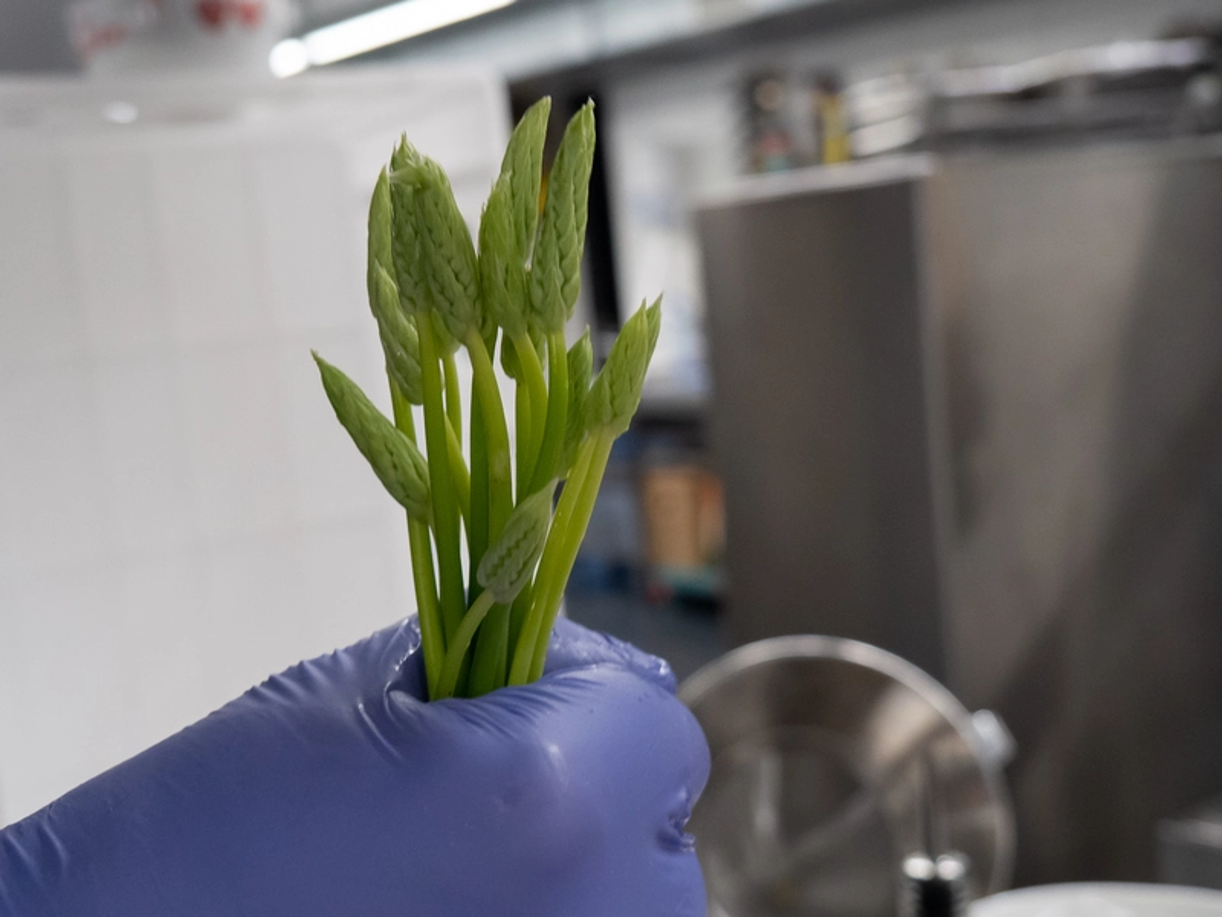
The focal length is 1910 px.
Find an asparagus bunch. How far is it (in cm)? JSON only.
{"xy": [544, 407], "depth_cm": 37.5}
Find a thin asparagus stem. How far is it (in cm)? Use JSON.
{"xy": [442, 483], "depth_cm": 37.6}
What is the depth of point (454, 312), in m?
0.360
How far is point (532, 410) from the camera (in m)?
0.375
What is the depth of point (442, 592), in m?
0.384
